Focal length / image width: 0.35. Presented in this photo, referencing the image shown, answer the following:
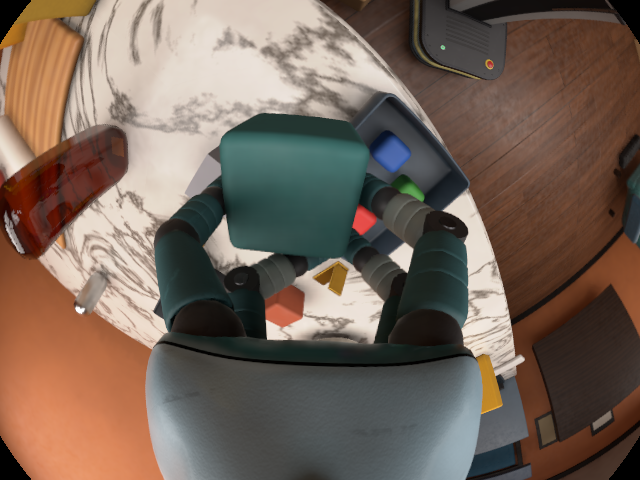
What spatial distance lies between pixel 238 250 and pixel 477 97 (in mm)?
1376

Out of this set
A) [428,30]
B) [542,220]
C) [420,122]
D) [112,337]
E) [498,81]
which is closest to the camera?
[420,122]

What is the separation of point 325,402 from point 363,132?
0.251 meters

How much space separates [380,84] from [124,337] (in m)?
1.580

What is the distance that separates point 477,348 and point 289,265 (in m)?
0.923

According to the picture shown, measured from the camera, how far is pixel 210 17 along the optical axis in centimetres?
13.9

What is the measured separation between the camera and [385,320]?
8.8 centimetres

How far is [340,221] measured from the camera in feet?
0.315

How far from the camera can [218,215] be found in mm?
90

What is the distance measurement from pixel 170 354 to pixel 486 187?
1.679 meters

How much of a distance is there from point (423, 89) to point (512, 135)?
69.5 cm

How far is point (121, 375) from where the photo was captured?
2.450ft

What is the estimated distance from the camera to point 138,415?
678 millimetres

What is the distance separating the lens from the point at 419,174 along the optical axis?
0.256m

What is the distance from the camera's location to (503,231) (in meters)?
1.421

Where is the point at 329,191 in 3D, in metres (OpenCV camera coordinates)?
(0.004, -0.019, 0.087)

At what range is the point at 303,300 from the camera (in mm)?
397

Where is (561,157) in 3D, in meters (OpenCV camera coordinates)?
(1.866, -0.637, 0.935)

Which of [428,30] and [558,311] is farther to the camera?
[558,311]

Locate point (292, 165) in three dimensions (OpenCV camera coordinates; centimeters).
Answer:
(-1.0, -2.8, 8.0)

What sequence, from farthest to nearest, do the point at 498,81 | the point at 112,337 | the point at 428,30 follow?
the point at 112,337 → the point at 498,81 → the point at 428,30

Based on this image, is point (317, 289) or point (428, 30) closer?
point (317, 289)
